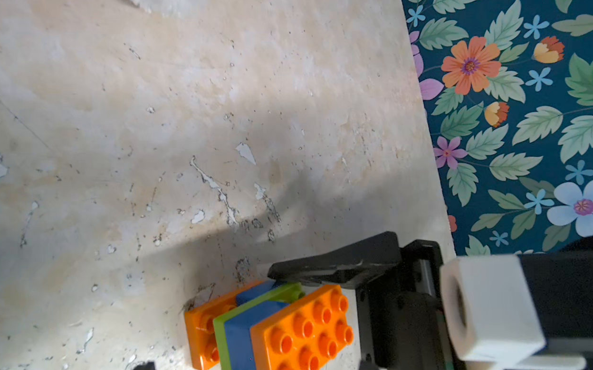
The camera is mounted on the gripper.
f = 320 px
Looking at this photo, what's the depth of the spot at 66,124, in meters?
0.145 meters
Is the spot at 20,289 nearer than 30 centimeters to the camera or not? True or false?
true
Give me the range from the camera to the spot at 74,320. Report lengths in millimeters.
134 millimeters
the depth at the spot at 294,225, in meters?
0.269 meters
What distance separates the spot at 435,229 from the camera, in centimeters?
55.8 centimeters
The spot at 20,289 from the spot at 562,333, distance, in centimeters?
19.9 centimeters
